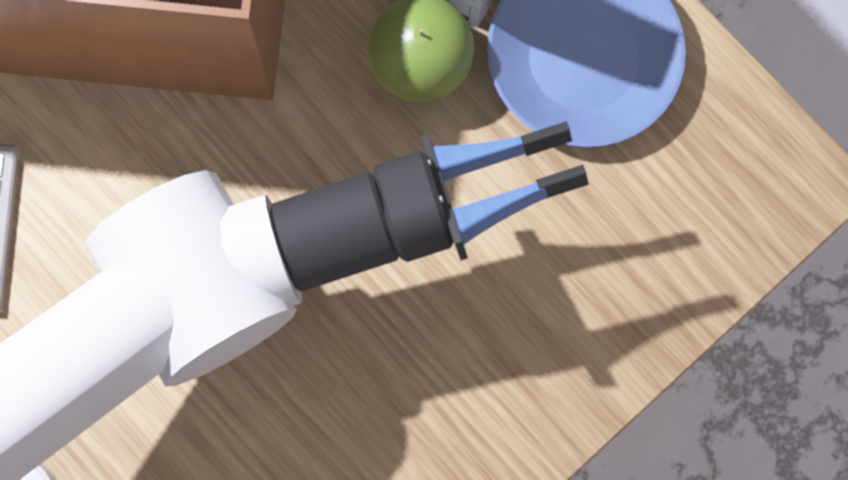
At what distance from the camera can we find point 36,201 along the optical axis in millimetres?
1390

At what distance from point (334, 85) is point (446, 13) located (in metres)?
0.118

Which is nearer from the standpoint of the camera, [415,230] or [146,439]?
[415,230]

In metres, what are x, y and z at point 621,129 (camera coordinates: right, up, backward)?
(0.154, 0.086, -1.384)

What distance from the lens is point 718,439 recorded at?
2.223m

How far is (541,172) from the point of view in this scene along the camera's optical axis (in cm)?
139.8

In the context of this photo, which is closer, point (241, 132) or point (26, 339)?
point (26, 339)

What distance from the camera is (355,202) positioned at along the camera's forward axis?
1.233m

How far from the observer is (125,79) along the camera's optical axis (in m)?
1.388

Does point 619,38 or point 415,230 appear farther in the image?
point 619,38

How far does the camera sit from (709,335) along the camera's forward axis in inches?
54.19

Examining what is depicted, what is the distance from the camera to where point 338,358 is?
1371 mm

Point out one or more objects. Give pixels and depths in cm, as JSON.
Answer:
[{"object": "plate", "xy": [587, 64], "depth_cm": 140.9}]

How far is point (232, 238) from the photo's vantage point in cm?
122.9

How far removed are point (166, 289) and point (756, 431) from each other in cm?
119.0

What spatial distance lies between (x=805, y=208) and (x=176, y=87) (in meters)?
0.504

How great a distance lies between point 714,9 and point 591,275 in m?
1.023

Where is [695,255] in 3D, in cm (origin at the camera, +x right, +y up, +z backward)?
(21.2, -1.2, -138.7)
